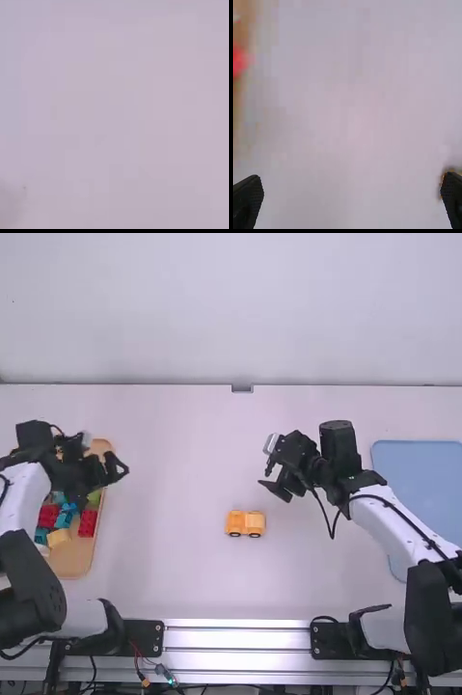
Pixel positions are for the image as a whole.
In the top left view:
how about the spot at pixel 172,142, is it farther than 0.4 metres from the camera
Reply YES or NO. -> NO.
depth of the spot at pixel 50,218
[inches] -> 10.1
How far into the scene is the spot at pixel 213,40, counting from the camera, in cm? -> 35.4
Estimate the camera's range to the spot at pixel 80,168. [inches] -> 10.8
